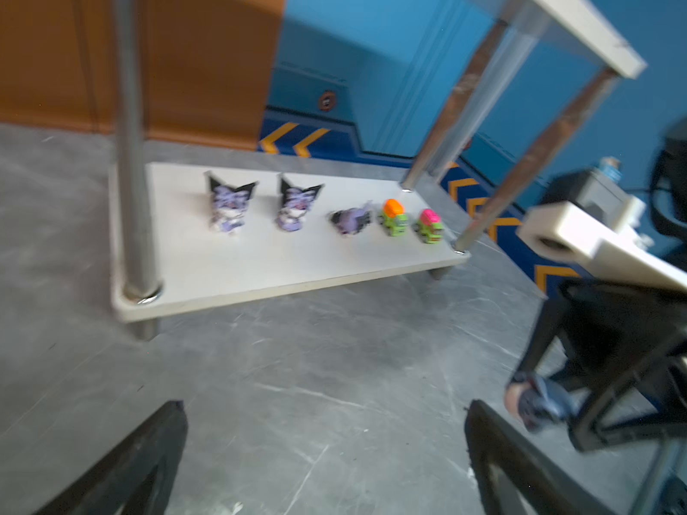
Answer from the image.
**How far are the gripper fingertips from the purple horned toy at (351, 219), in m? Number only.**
0.297

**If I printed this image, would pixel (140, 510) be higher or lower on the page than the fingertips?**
lower

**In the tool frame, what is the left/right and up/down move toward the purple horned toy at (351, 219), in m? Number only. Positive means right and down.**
0.032, 0.047

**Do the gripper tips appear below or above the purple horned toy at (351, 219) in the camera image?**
below

